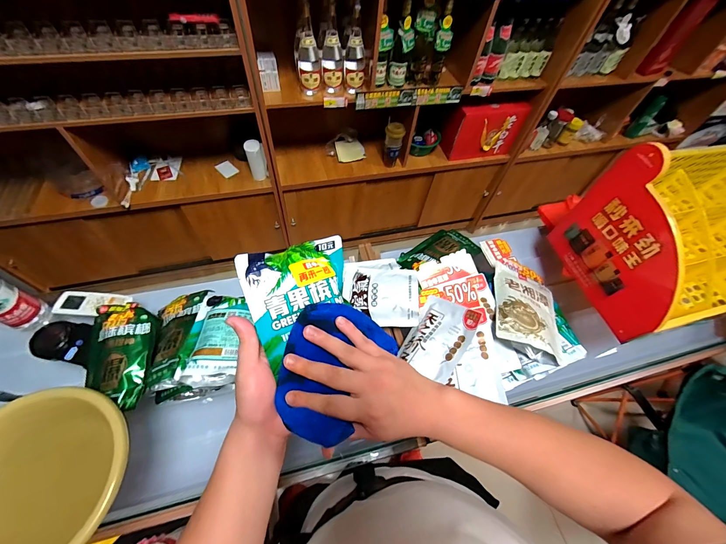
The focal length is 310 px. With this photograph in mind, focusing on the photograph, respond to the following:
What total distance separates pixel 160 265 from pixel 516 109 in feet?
6.237

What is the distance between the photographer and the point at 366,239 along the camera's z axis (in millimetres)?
1793

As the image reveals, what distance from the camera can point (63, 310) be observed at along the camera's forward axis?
2.088 ft

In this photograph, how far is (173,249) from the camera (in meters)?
1.536

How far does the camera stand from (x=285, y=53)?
1141mm

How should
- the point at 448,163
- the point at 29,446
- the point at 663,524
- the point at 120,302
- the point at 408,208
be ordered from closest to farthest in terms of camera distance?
1. the point at 663,524
2. the point at 29,446
3. the point at 120,302
4. the point at 448,163
5. the point at 408,208

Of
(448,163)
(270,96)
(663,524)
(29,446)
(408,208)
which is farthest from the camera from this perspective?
(408,208)

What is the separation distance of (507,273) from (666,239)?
278 millimetres

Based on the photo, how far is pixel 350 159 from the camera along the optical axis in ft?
4.735

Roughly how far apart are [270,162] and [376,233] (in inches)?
30.02

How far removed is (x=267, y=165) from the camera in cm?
125.6

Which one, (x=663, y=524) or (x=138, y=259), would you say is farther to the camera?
(x=138, y=259)

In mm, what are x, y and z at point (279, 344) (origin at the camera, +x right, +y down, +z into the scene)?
(-90, 78, 332)

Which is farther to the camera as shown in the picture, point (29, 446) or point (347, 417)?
point (29, 446)

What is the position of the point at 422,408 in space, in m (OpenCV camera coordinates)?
(0.063, 0.145, 0.325)

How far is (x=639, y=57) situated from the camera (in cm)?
126.4

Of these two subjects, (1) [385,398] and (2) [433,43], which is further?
(2) [433,43]

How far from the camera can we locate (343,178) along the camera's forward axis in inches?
56.17

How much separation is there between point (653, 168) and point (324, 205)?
48.11 inches

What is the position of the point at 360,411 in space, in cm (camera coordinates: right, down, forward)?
(-0.2, 14.0, 30.6)

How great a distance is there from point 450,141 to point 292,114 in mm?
733

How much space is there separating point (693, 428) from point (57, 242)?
9.071 feet

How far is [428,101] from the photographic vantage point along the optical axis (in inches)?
46.67
